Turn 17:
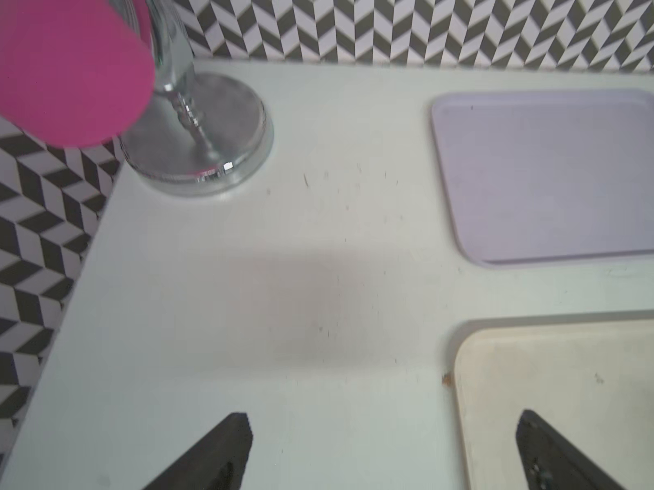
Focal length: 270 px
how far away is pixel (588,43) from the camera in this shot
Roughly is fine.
36 cm.
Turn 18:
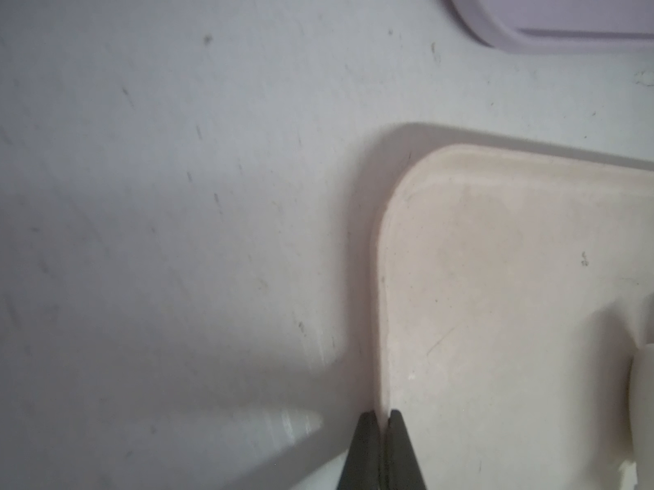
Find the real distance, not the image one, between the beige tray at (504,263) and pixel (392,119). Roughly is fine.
7 cm.
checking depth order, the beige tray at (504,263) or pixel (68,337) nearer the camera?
Pixel (68,337).
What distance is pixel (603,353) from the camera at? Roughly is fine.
15 cm.
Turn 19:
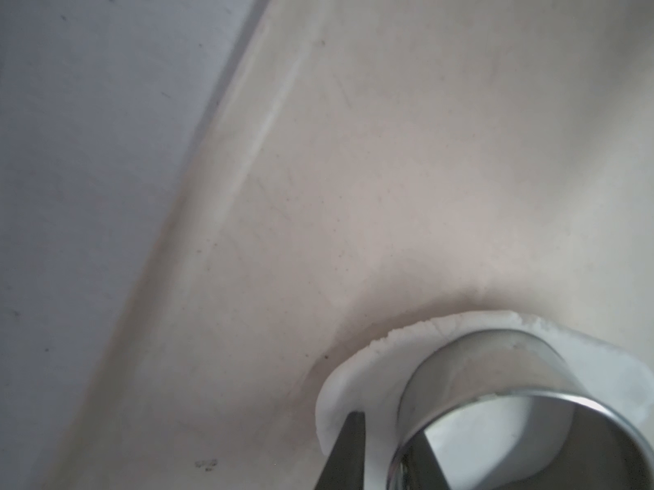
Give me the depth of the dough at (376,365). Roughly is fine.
9 cm.
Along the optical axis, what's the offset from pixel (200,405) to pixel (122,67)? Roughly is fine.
-2 cm.
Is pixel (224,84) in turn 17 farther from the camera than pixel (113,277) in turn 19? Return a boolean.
True
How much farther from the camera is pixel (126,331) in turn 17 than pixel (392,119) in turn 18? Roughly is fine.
18 cm.
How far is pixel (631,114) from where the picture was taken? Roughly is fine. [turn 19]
8 cm.
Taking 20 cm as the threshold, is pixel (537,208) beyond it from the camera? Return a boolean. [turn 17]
True
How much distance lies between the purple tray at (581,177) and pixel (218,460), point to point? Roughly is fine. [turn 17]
43 cm.
